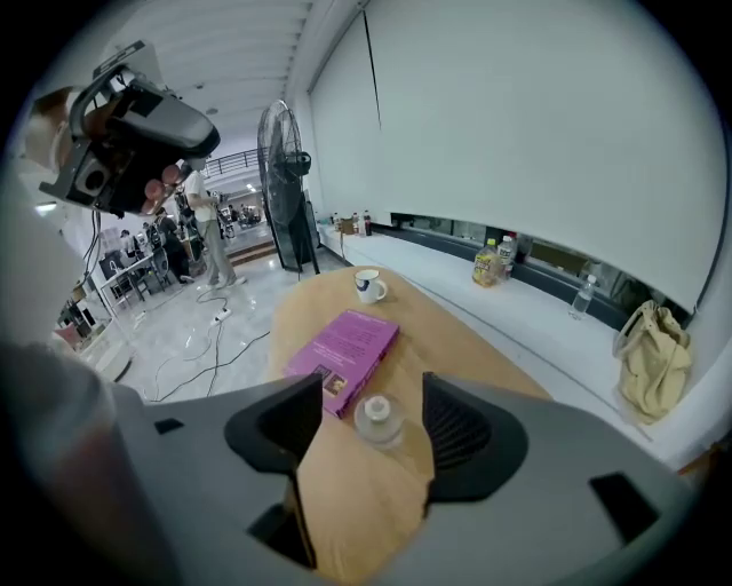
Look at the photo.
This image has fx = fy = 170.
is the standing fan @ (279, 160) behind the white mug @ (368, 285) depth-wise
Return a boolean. true
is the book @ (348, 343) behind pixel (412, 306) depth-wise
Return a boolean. false
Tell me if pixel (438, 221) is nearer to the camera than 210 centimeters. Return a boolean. true
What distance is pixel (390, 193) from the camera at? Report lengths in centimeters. 117.8 centimeters
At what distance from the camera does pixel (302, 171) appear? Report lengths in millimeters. 930 millimeters
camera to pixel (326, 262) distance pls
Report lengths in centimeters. 230.2 centimeters
